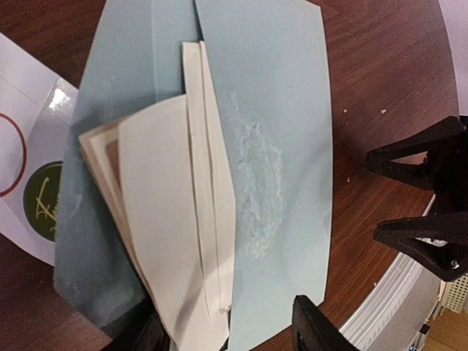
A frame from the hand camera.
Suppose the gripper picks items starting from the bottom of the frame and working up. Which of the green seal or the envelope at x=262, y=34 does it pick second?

The envelope

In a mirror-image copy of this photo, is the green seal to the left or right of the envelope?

Right

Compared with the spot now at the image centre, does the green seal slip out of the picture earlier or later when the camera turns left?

Later

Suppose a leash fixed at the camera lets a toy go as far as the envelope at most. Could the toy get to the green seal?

Yes

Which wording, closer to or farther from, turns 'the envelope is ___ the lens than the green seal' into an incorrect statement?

Closer to

